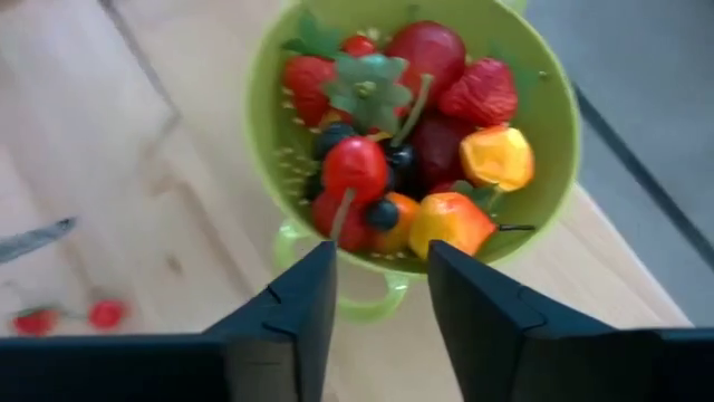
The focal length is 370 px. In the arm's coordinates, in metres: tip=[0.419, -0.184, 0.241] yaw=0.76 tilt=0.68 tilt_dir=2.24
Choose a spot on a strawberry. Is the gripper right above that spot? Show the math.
Strawberry: at (480, 101)
Going straight down, the gripper lands at: (360, 289)
Gap right in the image ≈ 0.046 m
Gap up in the image ≈ 0.076 m
Image right, in the arm's axes = (cos(yaw), sin(yaw)) = (cos(0.76), sin(0.76)) = (0.725, 0.689)
Image up, in the arm's axes = (-sin(yaw), cos(yaw)) = (-0.689, 0.725)
Move = gap right · image right + gap up · image up = 0.046 · (0.725, 0.689) + 0.076 · (-0.689, 0.725) = (-0.019, 0.087) m
New position = tip + move = (0.419, -0.184) + (-0.019, 0.087) = (0.400, -0.097) m
Distance to move = √((-0.019)² + 0.087²) = 0.089 m
Lined up (within 0.02 m)? 0.089 ≥ 0.02, so no
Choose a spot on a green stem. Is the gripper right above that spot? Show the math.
Green stem: at (427, 78)
Going straight down, the gripper lands at: (360, 289)
Gap right in the image ≈ 0.024 m
Gap up in the image ≈ 0.088 m
Image right, in the arm's axes = (cos(yaw), sin(yaw)) = (cos(0.76), sin(0.76)) = (0.725, 0.689)
Image up, in the arm's axes = (-sin(yaw), cos(yaw)) = (-0.689, 0.725)
Move = gap right · image right + gap up · image up = 0.024 · (0.725, 0.689) + 0.088 · (-0.689, 0.725) = (-0.043, 0.080) m
New position = tip + move = (0.419, -0.184) + (-0.043, 0.080) = (0.376, -0.104) m
Distance to move = √((-0.043)² + 0.080²) = 0.091 m
Lined up (within 0.02 m)? 0.091 ≥ 0.02, so no
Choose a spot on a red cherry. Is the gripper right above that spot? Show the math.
Red cherry: at (360, 46)
Going straight down, the gripper lands at: (360, 289)
Gap right in the image ≈ -0.006 m
Gap up in the image ≈ 0.113 m
Image right, in the arm's axes = (cos(yaw), sin(yaw)) = (cos(0.76), sin(0.76)) = (0.725, 0.689)
Image up, in the arm's axes = (-sin(yaw), cos(yaw)) = (-0.689, 0.725)
Move = gap right · image right + gap up · image up = -0.006 · (0.725, 0.689) + 0.113 · (-0.689, 0.725) = (-0.082, 0.078) m
New position = tip + move = (0.419, -0.184) + (-0.082, 0.078) = (0.337, -0.106) m
Distance to move = √((-0.082)² + 0.078²) = 0.113 m
Lined up (within 0.02 m)? 0.113 ≥ 0.02, so no
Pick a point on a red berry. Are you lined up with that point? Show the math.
Red berry: at (36, 322)
Going straight down, the gripper lands at: (360, 289)
Gap right in the image ≈ -0.256 m
Gap up in the image ≈ -0.021 m
Image right, in the arm's axes = (cos(yaw), sin(yaw)) = (cos(0.76), sin(0.76)) = (0.725, 0.689)
Image up, in the arm's axes = (-sin(yaw), cos(yaw)) = (-0.689, 0.725)
Move = gap right · image right + gap up · image up = -0.256 · (0.725, 0.689) + (-0.021) · (-0.689, 0.725) = (-0.171, -0.192) m
New position = tip + move = (0.419, -0.184) + (-0.171, -0.192) = (0.248, -0.376) m
Distance to move = √((-0.171)² + (-0.192)²) = 0.257 m
Lined up (within 0.02 m)? 0.257 ≥ 0.02, so no
